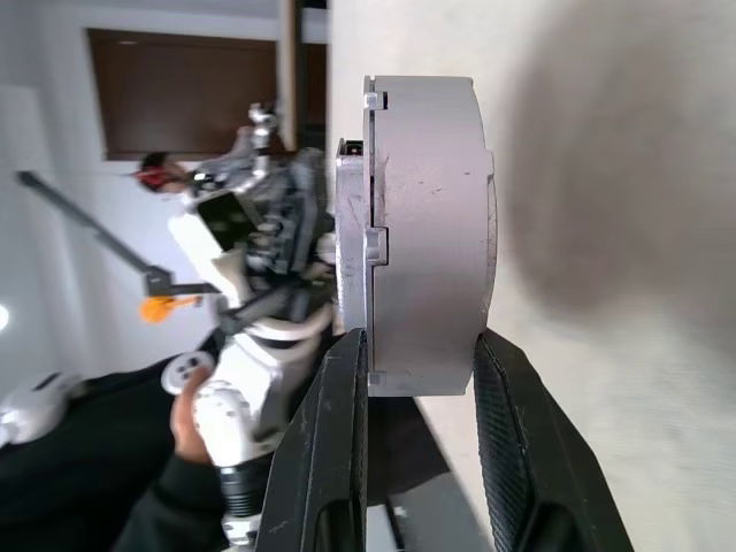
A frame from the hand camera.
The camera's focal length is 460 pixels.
Question: So how far away from us is the thinner plate located at (351,247) in this picture?
Answer: ~0.096 meters

Question: What distance separates the thinner plate located at (351,247) from the spot at pixel (263,430)?
Answer: ~0.286 meters

Question: Compute the norm of the vector from the motor housing located at (443,231) to the spot at pixel (342,261).
Answer: ~0.023 meters

Question: what depth is the motor housing located at (443,231) at
Answer: ~0.088 meters

Question: Need depth of the spot at pixel (557,451) from the camera.
Answer: ~0.067 meters

